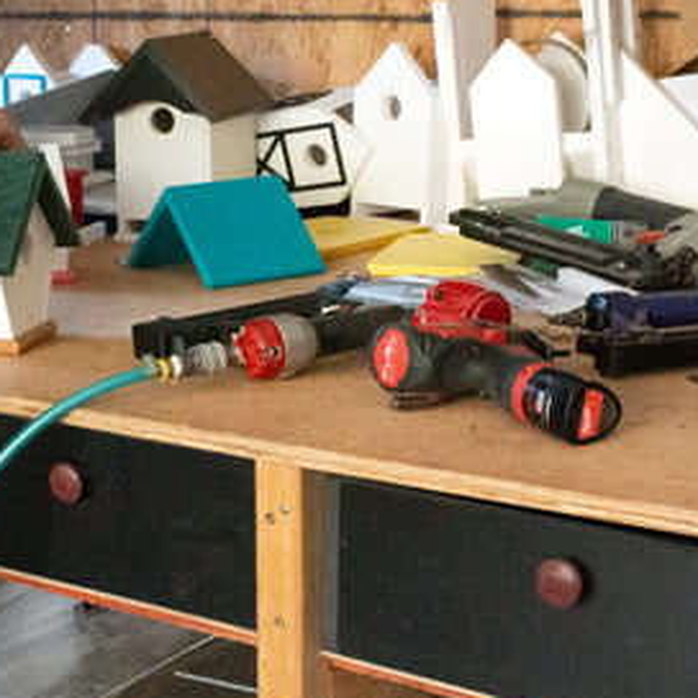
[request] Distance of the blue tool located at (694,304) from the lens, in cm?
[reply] 196.2 cm
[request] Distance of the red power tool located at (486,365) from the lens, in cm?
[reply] 183.6 cm
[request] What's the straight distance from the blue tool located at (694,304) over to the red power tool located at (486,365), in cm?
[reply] 22.4 cm
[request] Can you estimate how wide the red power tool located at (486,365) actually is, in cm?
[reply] 6.9 cm
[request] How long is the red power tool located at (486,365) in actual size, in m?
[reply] 0.185 m
